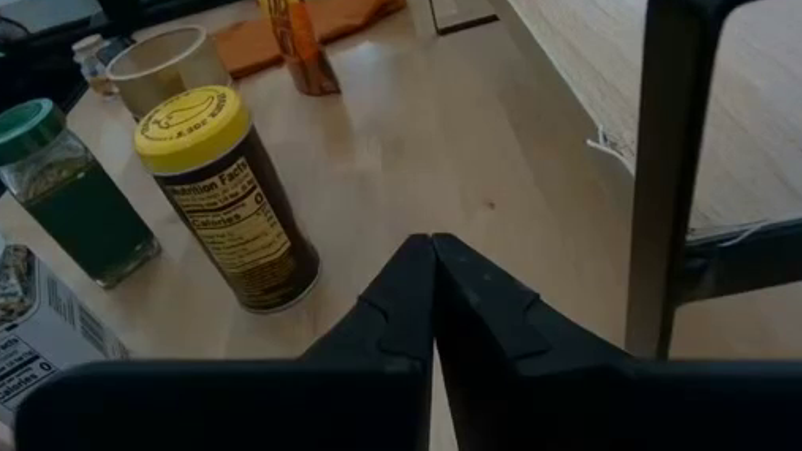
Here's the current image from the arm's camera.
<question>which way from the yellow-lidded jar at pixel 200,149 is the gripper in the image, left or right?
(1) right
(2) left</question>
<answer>1</answer>
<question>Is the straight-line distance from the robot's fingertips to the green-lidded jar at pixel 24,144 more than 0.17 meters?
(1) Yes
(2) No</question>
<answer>1</answer>
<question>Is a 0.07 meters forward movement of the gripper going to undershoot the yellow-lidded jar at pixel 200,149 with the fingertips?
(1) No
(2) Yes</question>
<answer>2</answer>
